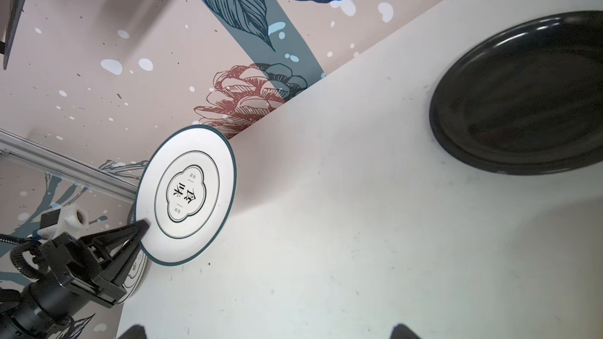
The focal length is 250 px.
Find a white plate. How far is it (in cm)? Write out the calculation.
Pixel: (185, 193)
Edge pixels: (163, 264), (206, 126)
Size in the image = √((206 − 163)² + (264 − 126)²) = 145 px
Physical size ≈ 17.8 cm
Distance = focal length × physical size / size in the image = 250 × 17.8 / 145 = 30.7 cm
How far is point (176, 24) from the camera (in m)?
0.376
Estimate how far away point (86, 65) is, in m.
0.431
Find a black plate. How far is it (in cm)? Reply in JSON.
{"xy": [526, 101], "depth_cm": 22.7}
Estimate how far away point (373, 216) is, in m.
0.287
